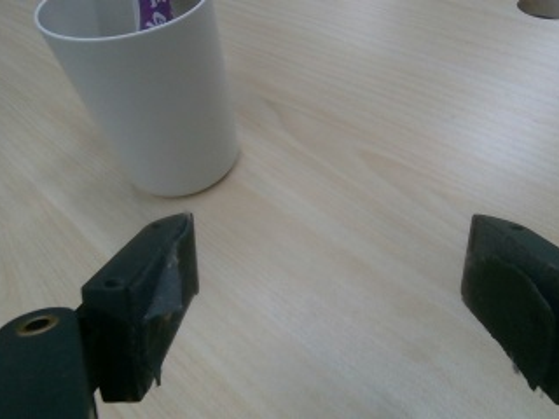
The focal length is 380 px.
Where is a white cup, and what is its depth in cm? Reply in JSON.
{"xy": [147, 74], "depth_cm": 16.0}
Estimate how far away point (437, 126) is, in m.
0.249
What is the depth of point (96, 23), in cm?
19.3
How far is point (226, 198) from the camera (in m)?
0.220
